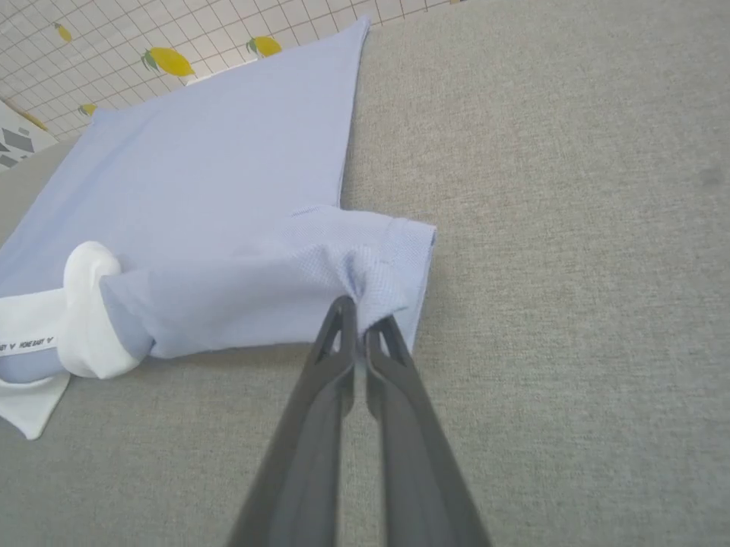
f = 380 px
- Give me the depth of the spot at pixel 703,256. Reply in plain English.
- Roughly 17.0 centimeters from the viewpoint.
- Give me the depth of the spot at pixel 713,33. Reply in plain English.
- Roughly 22.5 centimeters from the viewpoint.
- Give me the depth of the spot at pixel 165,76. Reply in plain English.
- Roughly 94.6 centimeters from the viewpoint.
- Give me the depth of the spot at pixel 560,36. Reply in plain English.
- Roughly 26.4 centimeters from the viewpoint.
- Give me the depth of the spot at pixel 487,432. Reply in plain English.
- Roughly 16.3 centimeters from the viewpoint.
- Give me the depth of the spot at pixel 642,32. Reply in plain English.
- Roughly 24.2 centimeters from the viewpoint.
